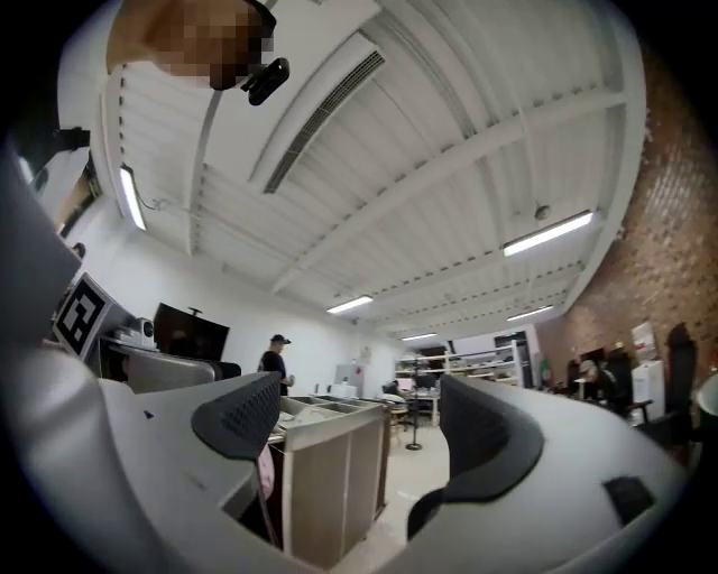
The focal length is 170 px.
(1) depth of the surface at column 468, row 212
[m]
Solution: Around 1.66 m.
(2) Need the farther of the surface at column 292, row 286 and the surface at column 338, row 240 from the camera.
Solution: The surface at column 292, row 286.
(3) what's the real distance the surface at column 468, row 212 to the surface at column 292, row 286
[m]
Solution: Around 3.39 m.
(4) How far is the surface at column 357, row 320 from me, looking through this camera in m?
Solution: Around 5.02 m.
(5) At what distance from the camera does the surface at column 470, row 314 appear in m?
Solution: Around 4.23 m.
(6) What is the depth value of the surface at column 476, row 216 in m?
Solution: Around 1.69 m.
